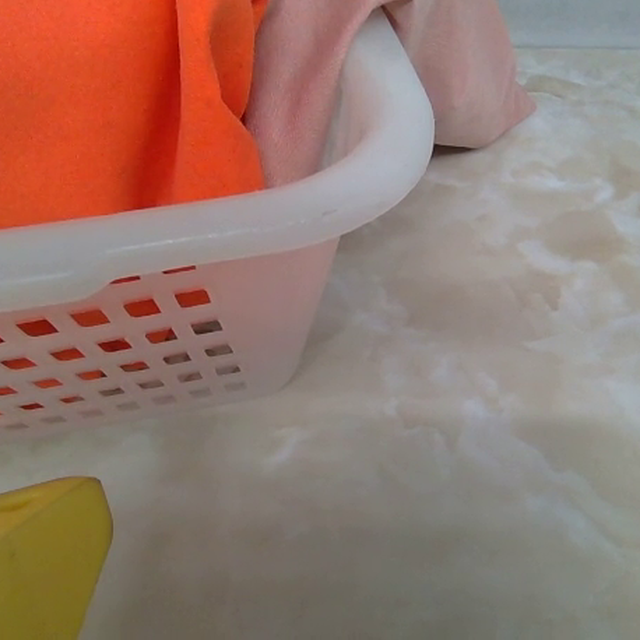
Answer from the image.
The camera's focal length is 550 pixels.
In the gripper frame, how far must I translate up or down so I'm aligned with the basket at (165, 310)?
(A) down 2.0 cm (B) up 2.0 cm
Answer:
(B)
The pink cloth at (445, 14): left or right of the hand?
(A) left (B) right
Answer:
(B)
Looking at this frame, should the TCP go left to align with the basket?
(A) No (B) Yes
Answer:
(B)
Checking: how far is the pink cloth from my camera right now?
(A) 20.9 cm (B) 37.1 cm
Answer:
(A)
how much further forward from the fingertips to the basket
(A) 3.5 cm (B) 15.2 cm (C) 7.3 cm (D) 1.7 cm
Answer:
(A)
